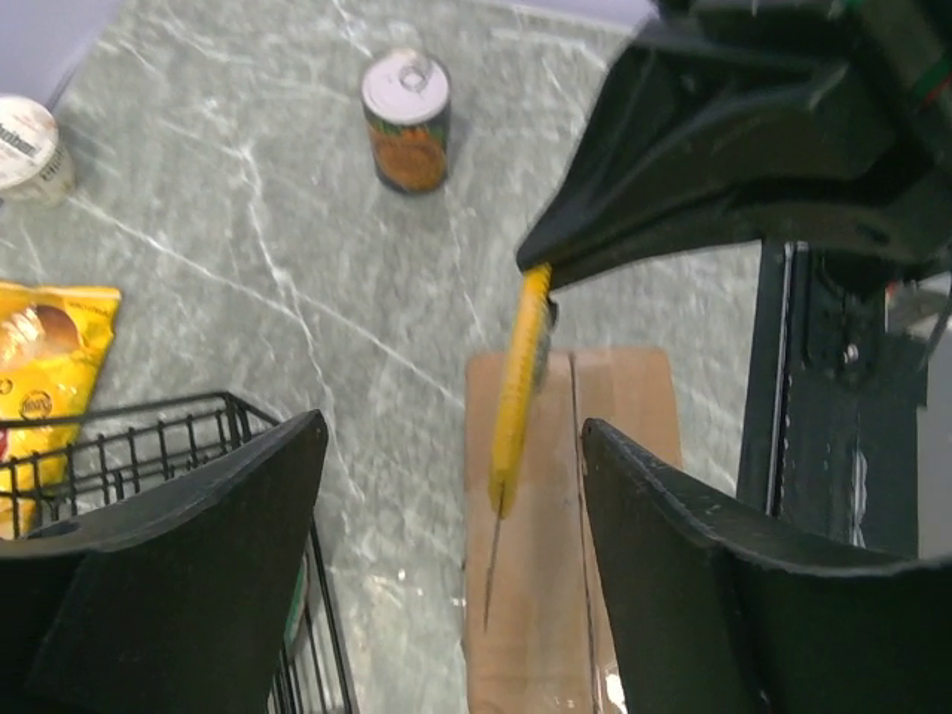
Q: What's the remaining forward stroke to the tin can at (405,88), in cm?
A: 38.4 centimetres
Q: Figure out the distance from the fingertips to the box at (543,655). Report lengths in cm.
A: 14.6 centimetres
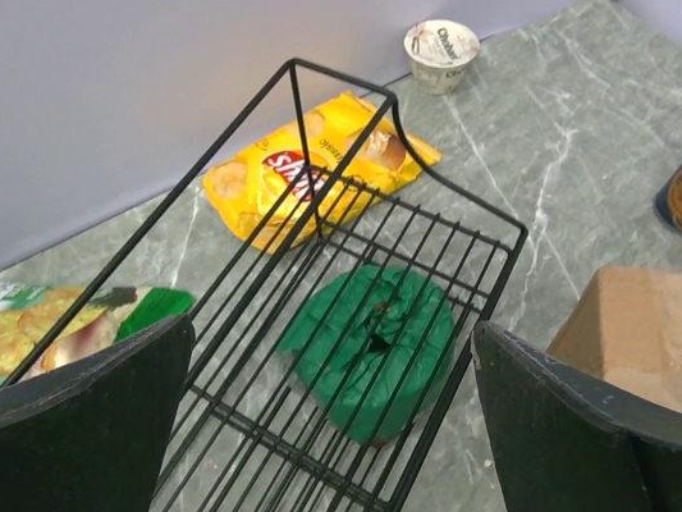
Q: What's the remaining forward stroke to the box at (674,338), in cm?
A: 6.5 centimetres
